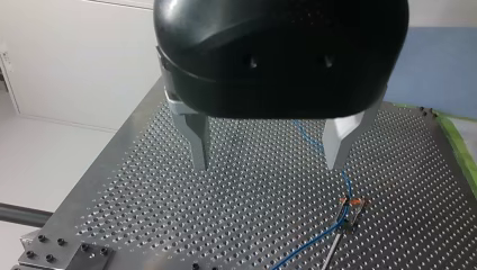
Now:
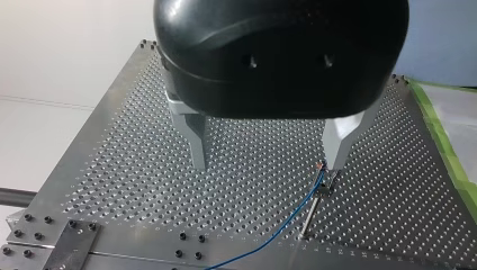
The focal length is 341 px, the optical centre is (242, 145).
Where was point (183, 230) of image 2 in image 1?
[197, 260]
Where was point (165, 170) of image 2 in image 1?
[182, 196]
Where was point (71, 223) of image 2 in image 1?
[83, 246]
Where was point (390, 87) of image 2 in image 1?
[418, 119]
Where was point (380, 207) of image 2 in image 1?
[407, 246]
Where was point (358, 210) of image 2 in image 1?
[383, 249]
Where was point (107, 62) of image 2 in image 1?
[134, 87]
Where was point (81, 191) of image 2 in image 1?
[96, 214]
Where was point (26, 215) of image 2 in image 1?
[40, 236]
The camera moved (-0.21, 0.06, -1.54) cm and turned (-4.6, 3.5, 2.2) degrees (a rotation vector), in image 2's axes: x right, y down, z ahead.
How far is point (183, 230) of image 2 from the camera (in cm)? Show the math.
Same point in image 1: (197, 260)
Lens distortion: small
Without the rotation = (197, 260) rotated by (4.6, -3.5, -2.2) degrees = (181, 233)
Disparity in y = 233 - 230 = 3 px, too small to triangulate
Depth by eye: about 55.7 cm
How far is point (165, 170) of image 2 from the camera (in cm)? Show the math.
Same point in image 1: (182, 196)
Lens distortion: small
Without the rotation = (182, 196) rotated by (4.6, -3.5, -2.2) degrees = (162, 171)
Disparity in x = 162 - 165 = -3 px, too small to triangulate
Depth by eye: about 65.2 cm
